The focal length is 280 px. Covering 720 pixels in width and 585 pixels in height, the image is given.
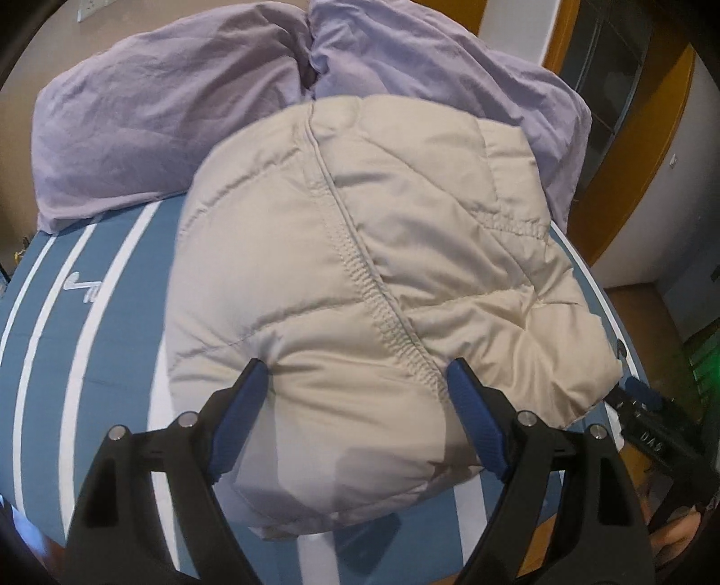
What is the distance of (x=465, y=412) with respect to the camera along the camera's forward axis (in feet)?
0.295

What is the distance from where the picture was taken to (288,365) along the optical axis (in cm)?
11.2

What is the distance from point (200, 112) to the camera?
0.932 feet

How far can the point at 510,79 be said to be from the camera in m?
0.323

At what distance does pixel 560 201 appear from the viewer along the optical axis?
1.625ft

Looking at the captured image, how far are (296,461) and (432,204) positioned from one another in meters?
0.128

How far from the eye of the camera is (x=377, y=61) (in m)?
0.304

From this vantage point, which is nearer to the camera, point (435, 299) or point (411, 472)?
point (411, 472)

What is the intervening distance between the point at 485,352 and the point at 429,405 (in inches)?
1.42

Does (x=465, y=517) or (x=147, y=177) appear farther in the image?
(x=147, y=177)

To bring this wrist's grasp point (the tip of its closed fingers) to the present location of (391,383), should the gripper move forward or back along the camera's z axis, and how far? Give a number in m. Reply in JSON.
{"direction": "back", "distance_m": 0.021}

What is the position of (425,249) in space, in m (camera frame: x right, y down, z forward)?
(0.030, -0.020, 0.122)

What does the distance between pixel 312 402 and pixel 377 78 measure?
41.9cm

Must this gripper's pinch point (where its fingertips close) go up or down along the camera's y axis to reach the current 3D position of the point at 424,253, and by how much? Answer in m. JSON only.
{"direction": "up", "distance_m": 0.053}

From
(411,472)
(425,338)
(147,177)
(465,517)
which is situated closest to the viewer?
(411,472)

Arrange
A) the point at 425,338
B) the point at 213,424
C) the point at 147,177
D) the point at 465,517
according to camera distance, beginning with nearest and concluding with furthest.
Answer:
the point at 213,424, the point at 425,338, the point at 465,517, the point at 147,177

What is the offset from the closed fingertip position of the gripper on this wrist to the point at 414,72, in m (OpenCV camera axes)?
(0.082, -0.359, 0.174)

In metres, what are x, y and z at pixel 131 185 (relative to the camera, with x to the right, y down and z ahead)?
(-0.369, -0.175, 0.310)

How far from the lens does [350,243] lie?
12.3 cm

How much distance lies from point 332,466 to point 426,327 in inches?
2.73

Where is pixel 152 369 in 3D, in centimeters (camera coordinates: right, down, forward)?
(-19.5, 7.2, 20.2)

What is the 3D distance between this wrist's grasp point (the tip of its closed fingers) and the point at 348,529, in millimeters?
146

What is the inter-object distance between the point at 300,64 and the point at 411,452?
0.504 meters

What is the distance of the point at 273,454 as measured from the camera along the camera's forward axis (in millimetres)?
97

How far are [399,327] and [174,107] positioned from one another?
418 millimetres

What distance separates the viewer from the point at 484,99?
332 millimetres
